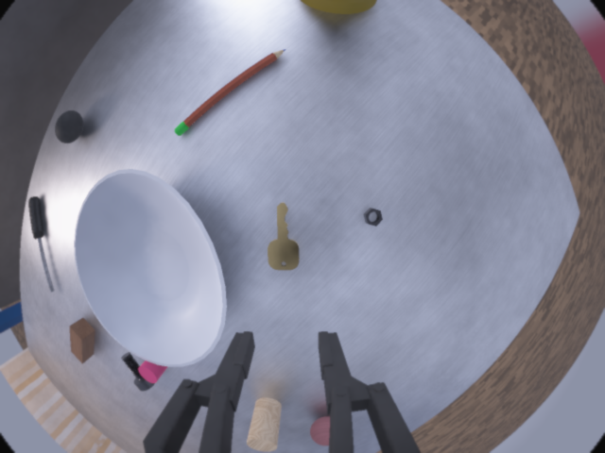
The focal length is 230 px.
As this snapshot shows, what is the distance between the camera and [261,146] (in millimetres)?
169

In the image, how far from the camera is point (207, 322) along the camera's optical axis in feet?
0.540

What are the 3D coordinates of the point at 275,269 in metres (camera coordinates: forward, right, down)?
(0.179, -0.021, 0.034)

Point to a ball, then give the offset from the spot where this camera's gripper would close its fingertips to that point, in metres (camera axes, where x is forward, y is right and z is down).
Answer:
[320,430], offset (0.065, 0.029, 0.164)

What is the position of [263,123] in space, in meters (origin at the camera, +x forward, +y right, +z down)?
(0.166, -0.031, -0.082)

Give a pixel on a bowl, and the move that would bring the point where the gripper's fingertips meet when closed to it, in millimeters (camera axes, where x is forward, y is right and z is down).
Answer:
(149,269), offset (66, -136, -21)

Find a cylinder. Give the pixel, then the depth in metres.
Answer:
[265, 425], 0.164 metres

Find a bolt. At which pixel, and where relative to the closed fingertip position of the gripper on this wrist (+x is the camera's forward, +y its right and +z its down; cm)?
[134, 369], offset (6.9, -19.4, 11.1)

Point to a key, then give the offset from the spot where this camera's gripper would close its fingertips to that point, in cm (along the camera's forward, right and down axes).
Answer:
[283,244], offset (6.2, -0.6, -4.8)

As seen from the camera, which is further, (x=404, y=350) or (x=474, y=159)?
(x=404, y=350)

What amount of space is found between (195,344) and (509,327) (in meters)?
0.372

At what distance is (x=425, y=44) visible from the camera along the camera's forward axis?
0.496 feet

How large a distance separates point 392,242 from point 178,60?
26.3cm

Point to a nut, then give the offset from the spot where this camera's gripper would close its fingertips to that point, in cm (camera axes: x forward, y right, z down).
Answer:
[378, 217], offset (5.7, 6.8, -6.9)

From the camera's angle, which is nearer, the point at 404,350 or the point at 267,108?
the point at 267,108

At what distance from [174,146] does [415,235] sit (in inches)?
8.74

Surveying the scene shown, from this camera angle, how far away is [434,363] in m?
0.197

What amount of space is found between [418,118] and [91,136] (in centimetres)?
34.2

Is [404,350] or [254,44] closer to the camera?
[254,44]

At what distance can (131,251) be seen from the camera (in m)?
0.178

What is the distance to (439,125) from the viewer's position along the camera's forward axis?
16.4cm

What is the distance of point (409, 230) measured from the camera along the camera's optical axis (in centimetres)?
17.7

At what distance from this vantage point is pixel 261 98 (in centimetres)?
16.3
